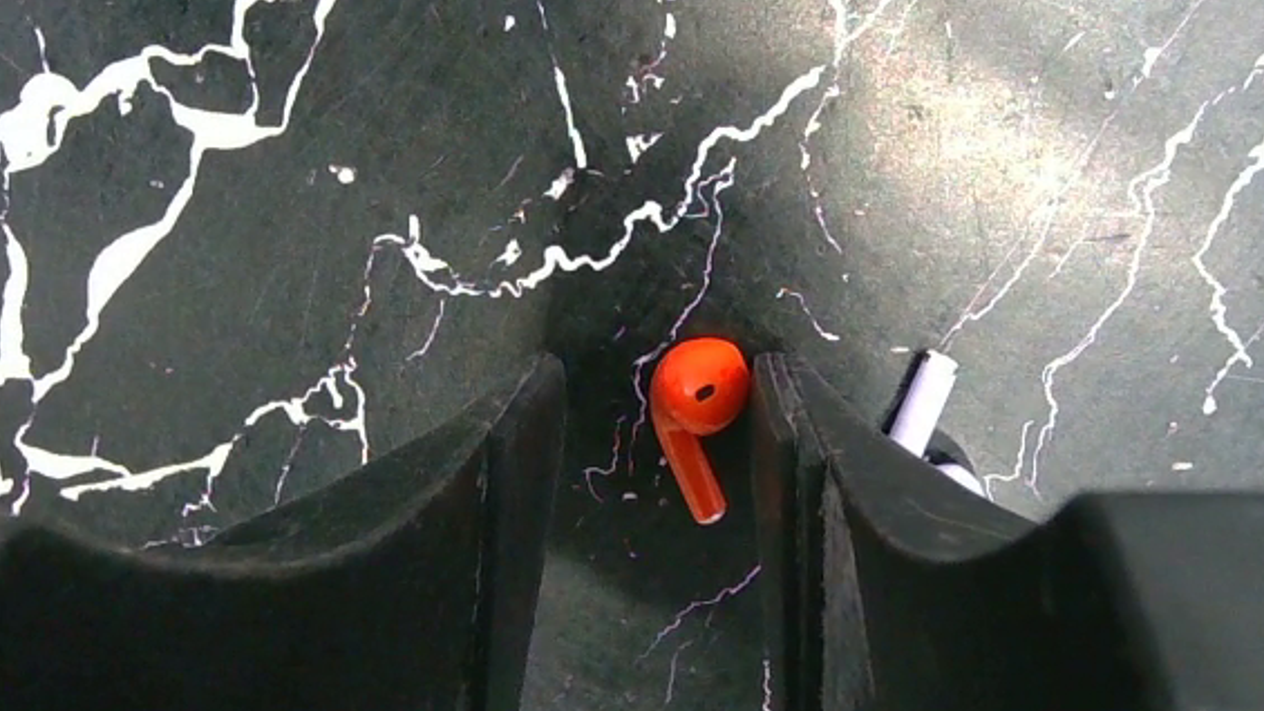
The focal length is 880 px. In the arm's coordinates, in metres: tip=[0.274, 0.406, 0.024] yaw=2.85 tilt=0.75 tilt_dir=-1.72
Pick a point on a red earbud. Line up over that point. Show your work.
Red earbud: pixel (699, 396)
Where the gripper would land: (657, 368)
Offset right in the image ~ 0.007 m
Offset up in the image ~ -0.004 m
Image right, in the arm's axes = (cos(yaw), sin(yaw)) = (cos(2.85), sin(2.85)) = (-0.958, 0.287)
Image up, in the arm's axes = (-sin(yaw), cos(yaw)) = (-0.287, -0.958)
Move = offset right * image right + offset up * image up = 0.007 * (-0.958, 0.287) + (-0.004) * (-0.287, -0.958) = (-0.006, 0.006) m
Goal = tip + move = (0.274, 0.406) + (-0.006, 0.006) = (0.268, 0.412) m
Distance to move = sqrt((-0.006)**2 + 0.006**2) = 0.008 m
Already lined up (within 0.02 m)? 0.008 < 0.02, so yes
